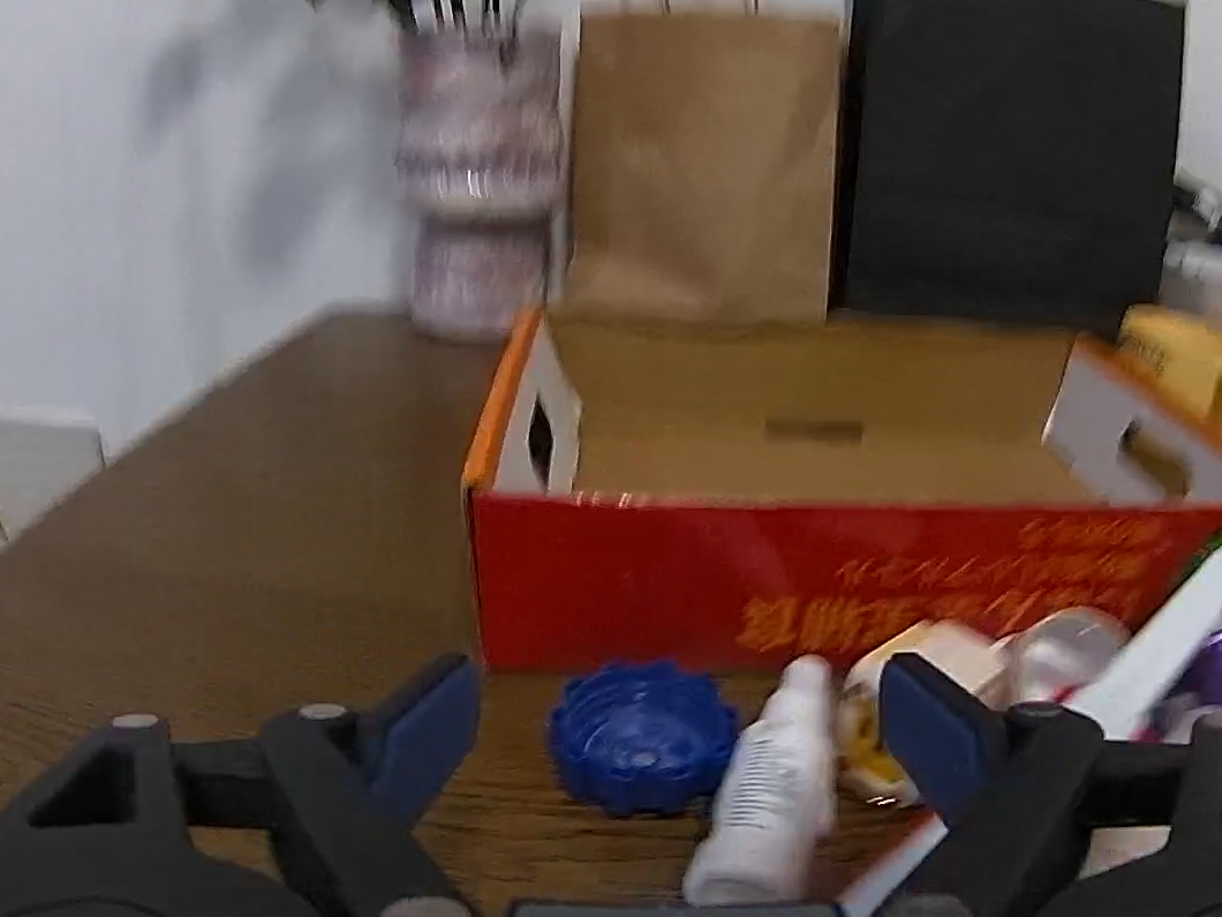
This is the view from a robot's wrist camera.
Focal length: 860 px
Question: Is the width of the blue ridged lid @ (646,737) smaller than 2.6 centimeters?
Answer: No.

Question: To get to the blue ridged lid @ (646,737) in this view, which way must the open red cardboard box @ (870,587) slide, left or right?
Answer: Left.

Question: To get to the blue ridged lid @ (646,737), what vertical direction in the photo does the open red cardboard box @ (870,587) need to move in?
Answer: Down.

